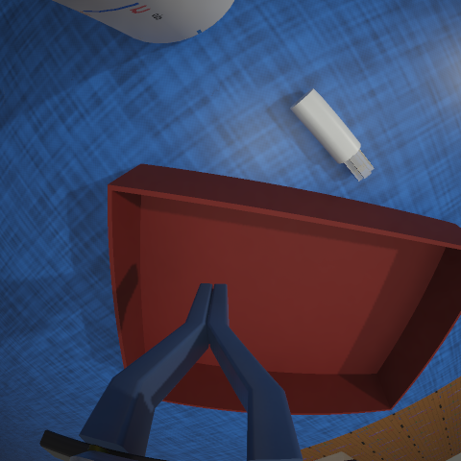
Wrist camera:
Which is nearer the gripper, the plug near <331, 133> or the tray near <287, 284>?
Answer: the tray
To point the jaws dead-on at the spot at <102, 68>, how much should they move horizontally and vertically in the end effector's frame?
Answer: left: 6.8 cm, up: 10.3 cm
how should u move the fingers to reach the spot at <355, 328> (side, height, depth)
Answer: right: 9.4 cm, down: 8.0 cm, forward: 5.4 cm
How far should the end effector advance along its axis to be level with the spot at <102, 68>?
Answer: 6.1 cm
